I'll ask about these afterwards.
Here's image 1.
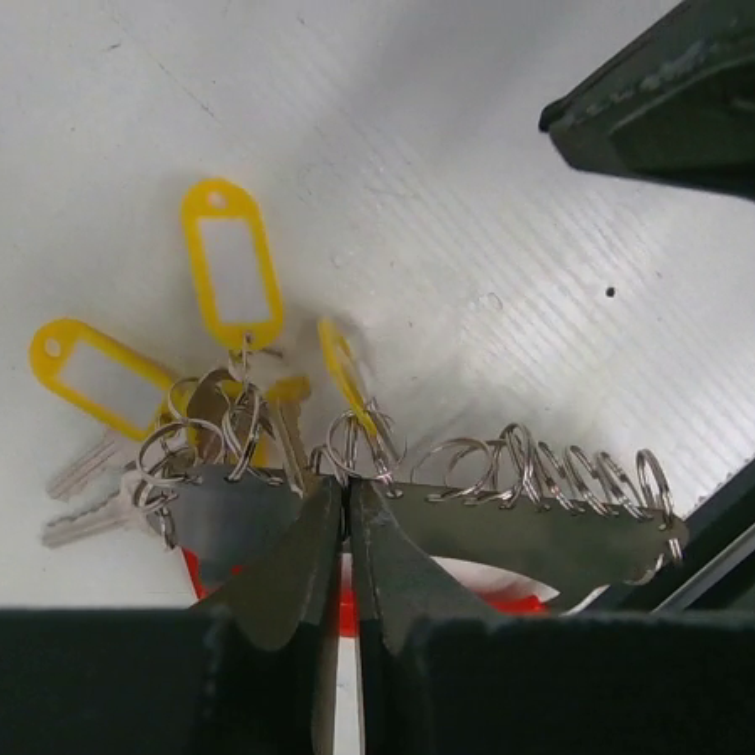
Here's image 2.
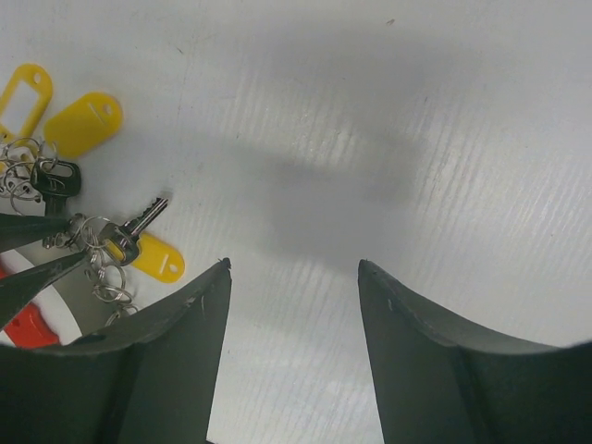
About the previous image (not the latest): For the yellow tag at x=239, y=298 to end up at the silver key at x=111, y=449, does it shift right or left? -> left
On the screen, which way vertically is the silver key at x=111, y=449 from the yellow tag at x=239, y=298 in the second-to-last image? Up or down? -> down
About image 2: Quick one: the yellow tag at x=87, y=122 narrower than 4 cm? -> yes
